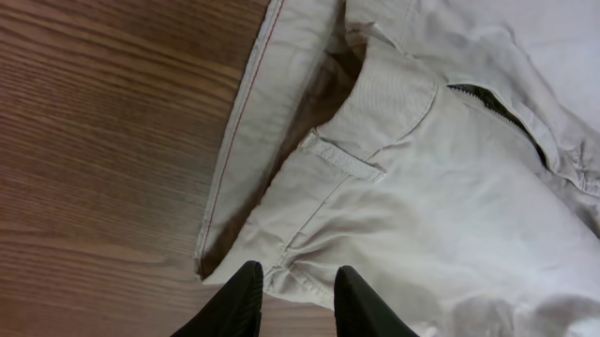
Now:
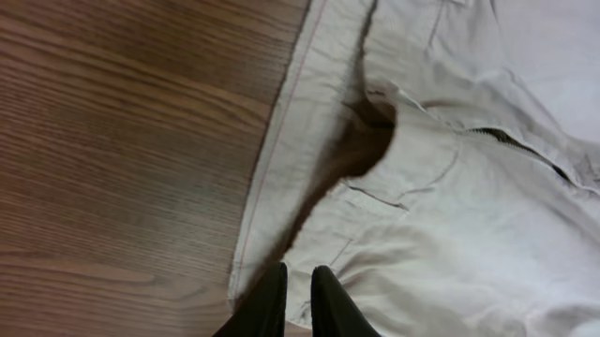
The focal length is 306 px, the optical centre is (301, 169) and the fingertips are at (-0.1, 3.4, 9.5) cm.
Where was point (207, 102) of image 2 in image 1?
[213, 80]
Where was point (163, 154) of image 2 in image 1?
[171, 135]
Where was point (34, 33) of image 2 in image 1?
[39, 10]
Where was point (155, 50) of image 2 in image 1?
[160, 26]
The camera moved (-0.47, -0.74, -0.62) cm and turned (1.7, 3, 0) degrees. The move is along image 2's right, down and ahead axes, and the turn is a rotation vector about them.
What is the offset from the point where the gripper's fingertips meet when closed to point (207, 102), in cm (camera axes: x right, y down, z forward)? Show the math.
Match in image 1: (213, 80)
Lens distortion: small
Corrected for the turn = (213, 80) rotated by (-1.7, -3, 0) degrees = (196, 88)
Shift in y = 88 - 102 = -14 px
Pixels from centre = 88 - 169 = -81 px
Depth = (focal length * move down - pixels from centre * move ahead) / shift = (306 * (-0.74) - (-81) * (-0.62)) / (-14) = (-226.44 - 50.22) / (-14) = -276.66 / (-14) = 19.8 cm
Right of the camera = (x - centre x) * depth / focal length = (207 - 301) * 19.8 / 306 = -6.1 cm
Down from the camera = (y - centre y) * depth / focal length = (102 - 169) * 19.8 / 306 = -4.3 cm
Offset = (right, down, depth) - fingertips = (-6.1, -4.3, 19.8) - (-0.1, 3.4, 9.5) = (-6.0, -7.7, 10.3) cm
Between the fingers? no
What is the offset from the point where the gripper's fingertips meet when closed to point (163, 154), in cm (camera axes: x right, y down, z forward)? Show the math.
Match in image 1: (171, 135)
Lens distortion: small
Corrected for the turn = (171, 135) rotated by (-1.7, -3, 0) degrees = (152, 143)
Shift in x = 152 - 163 = -11 px
Pixels from centre = 152 - 301 = -149 px
Depth = (focal length * move right - pixels from centre * move ahead) / shift = (306 * (-0.47) - (-149) * (-0.62)) / (-11) = (-143.82 - 92.38) / (-11) = -236.2 / (-11) = 21.5 cm
Right of the camera = (x - centre x) * depth / focal length = (163 - 301) * 21.5 / 306 = -9.7 cm
Down from the camera = (y - centre y) * depth / focal length = (154 - 169) * 21.5 / 306 = -1.1 cm
Offset = (right, down, depth) - fingertips = (-9.7, -1.1, 21.5) - (-0.1, 3.4, 9.5) = (-9.6, -4.5, 12.0) cm
Between the fingers? no
